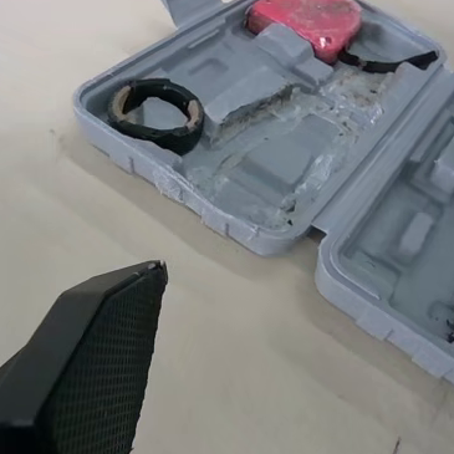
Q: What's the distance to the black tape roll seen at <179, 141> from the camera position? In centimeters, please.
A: I'd say 21.4 centimeters.
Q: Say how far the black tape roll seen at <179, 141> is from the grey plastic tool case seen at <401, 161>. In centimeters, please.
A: ~10.1 centimeters
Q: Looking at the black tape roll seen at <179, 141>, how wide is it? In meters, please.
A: roughly 0.043 meters
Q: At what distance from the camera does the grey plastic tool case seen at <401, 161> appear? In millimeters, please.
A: Depth: 227 millimeters.
